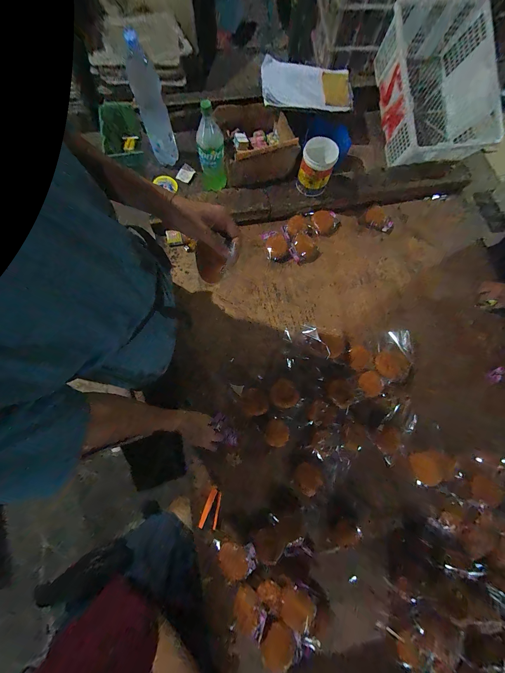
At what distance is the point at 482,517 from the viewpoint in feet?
2.219

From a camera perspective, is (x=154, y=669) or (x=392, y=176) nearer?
(x=154, y=669)

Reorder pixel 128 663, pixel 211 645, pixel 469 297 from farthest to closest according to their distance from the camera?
1. pixel 469 297
2. pixel 211 645
3. pixel 128 663

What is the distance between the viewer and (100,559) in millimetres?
716

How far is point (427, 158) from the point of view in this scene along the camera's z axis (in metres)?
0.909

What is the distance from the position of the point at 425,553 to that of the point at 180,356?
860mm

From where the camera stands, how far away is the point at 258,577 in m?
0.629

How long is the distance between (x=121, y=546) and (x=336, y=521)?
0.661 m

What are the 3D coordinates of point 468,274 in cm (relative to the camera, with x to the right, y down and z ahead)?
(81.3, -23.4, 93.1)

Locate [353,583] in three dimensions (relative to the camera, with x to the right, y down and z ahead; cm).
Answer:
(26.3, 64.4, 64.4)

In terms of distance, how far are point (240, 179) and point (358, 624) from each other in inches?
53.24

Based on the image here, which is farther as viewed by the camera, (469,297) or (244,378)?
(469,297)

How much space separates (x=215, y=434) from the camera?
2.184 ft

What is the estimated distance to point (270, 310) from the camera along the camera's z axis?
33.14 inches

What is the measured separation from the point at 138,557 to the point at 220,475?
0.368 m

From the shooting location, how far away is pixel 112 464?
1.047m

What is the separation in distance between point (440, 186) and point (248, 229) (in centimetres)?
79.5

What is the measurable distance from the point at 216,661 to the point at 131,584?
0.281 metres

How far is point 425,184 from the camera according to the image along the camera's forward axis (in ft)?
3.152

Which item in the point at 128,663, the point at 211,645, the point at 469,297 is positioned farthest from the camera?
the point at 469,297

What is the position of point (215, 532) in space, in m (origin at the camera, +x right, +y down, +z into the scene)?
(-0.098, 0.521, 0.653)

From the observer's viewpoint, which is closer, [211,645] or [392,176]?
[211,645]

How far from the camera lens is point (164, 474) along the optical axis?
71.0cm
